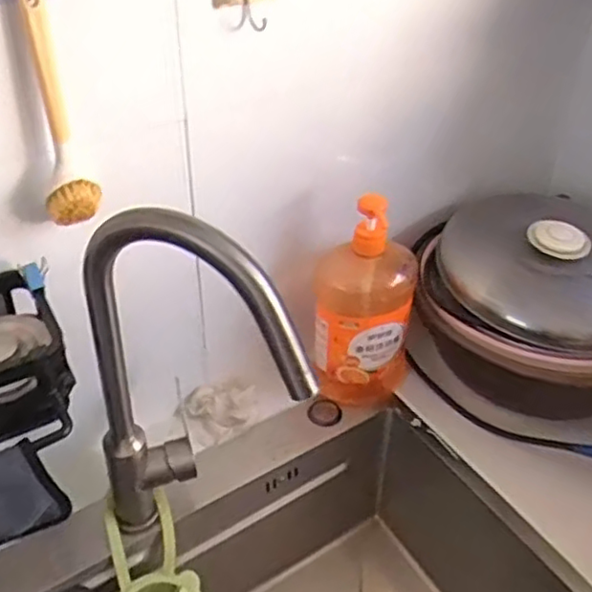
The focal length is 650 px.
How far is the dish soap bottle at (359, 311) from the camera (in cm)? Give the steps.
Opposite edges: (377, 194), (348, 406)
Actual size ~ 25.0 cm
Size in the image = sqrt((377 - 348)**2 + (406 - 194)**2) = 214 px
Distance = focal length * actual size / size in the image = 650 * 25.0 / 214 = 75.9 cm
